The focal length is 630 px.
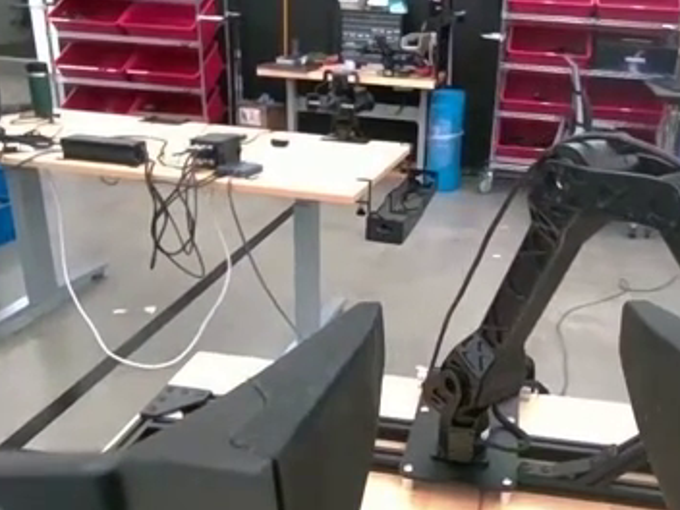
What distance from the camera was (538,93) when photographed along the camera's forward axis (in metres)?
4.173

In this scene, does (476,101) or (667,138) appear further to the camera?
(476,101)

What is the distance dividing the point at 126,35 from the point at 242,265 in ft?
7.733

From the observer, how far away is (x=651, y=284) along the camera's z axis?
3.057m

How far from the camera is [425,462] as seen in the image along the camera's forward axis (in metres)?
0.691

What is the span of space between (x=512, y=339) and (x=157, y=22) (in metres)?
4.664

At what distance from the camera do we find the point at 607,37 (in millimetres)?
3863

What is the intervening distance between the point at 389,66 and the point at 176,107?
5.350 feet

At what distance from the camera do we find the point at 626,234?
144.90 inches

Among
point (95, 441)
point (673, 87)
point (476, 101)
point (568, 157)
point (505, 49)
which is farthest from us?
point (476, 101)

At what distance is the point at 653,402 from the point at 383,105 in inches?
174.01

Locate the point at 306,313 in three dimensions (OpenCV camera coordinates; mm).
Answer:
(-120, 226, 2499)

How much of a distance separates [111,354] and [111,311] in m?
0.358

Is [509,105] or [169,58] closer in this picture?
[509,105]

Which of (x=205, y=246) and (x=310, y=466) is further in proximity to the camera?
(x=205, y=246)

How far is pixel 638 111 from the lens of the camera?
3824mm

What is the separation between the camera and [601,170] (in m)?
0.427

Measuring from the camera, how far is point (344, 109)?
405.0 cm

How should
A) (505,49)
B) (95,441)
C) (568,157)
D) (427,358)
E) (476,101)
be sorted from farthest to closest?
(476,101) → (505,49) → (427,358) → (95,441) → (568,157)

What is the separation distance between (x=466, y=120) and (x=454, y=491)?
4125 mm

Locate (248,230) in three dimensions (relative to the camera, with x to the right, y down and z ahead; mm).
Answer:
(-491, -138, 3617)

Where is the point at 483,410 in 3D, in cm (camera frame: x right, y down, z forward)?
(15.7, 16.9, 67.0)

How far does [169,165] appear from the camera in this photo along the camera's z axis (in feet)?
6.843
